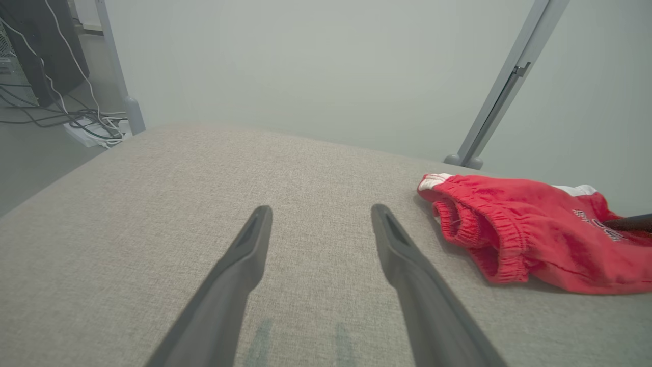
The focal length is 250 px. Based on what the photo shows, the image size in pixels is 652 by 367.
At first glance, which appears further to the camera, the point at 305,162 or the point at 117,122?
the point at 117,122

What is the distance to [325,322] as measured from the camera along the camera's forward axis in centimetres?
15.4

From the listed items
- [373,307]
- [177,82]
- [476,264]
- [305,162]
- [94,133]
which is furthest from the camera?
[94,133]

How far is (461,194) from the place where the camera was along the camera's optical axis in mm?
216

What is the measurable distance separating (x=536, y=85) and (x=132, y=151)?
0.811 meters

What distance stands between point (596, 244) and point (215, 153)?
1.215 feet

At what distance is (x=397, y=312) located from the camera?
0.542 feet

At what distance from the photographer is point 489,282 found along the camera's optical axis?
0.192 meters

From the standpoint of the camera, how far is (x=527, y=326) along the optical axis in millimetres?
167

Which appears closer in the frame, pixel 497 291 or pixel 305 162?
pixel 497 291

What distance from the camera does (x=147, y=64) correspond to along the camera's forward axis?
0.625m

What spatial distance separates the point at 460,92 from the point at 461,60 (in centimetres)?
7.3

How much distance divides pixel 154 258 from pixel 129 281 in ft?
0.065

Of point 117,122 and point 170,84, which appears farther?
point 117,122

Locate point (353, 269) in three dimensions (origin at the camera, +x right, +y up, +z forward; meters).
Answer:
(0.021, -0.068, 0.187)

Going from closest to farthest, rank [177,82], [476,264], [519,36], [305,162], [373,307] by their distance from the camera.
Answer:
[373,307]
[476,264]
[305,162]
[519,36]
[177,82]

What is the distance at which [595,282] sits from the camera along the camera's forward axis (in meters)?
0.188

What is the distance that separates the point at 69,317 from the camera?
137mm

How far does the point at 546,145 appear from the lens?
66.6cm

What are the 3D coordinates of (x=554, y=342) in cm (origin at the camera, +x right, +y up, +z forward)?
(15.5, -11.1, 16.1)

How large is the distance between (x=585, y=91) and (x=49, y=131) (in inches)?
69.57

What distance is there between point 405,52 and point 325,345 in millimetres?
594

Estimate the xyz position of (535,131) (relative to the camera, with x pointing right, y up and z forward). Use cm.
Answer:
(55.5, 12.4, 64.8)
